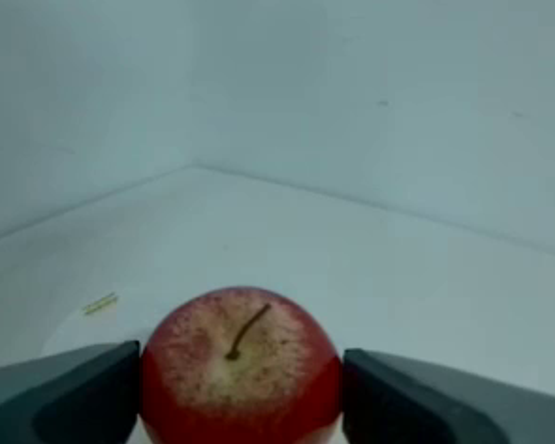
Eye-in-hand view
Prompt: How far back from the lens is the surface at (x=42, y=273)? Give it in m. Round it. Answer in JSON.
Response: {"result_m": 0.27}

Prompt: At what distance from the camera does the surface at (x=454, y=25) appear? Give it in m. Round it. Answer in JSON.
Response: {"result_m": 0.27}

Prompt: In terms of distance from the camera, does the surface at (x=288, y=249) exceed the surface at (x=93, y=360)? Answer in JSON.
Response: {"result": true}

